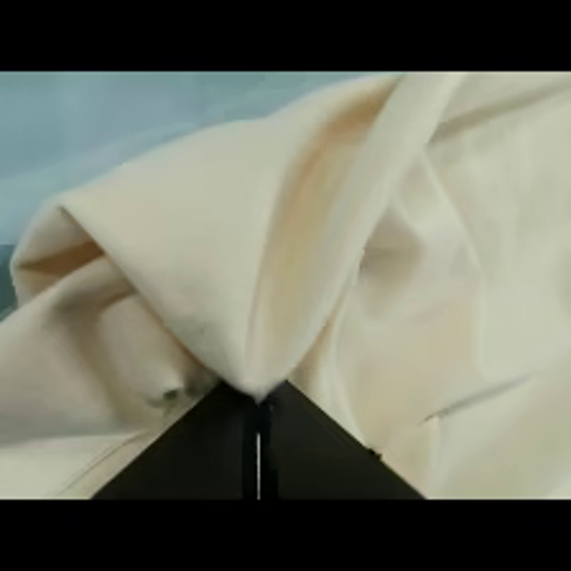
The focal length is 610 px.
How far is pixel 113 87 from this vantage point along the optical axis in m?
0.172

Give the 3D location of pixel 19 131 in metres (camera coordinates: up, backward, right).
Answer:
(0.043, -0.160, -0.065)

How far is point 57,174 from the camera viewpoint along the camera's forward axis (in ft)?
0.550

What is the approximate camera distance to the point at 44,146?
0.539ft

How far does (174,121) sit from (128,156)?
0.060ft

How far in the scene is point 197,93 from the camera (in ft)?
0.610

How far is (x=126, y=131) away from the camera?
176 millimetres

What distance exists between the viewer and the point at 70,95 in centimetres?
16.6

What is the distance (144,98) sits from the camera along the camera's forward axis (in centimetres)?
17.7

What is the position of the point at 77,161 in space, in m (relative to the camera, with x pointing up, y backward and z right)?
(0.037, -0.170, -0.052)

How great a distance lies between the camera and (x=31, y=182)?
164mm

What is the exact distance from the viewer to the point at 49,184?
0.547 feet

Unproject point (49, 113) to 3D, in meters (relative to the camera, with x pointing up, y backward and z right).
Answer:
(0.049, -0.164, -0.058)
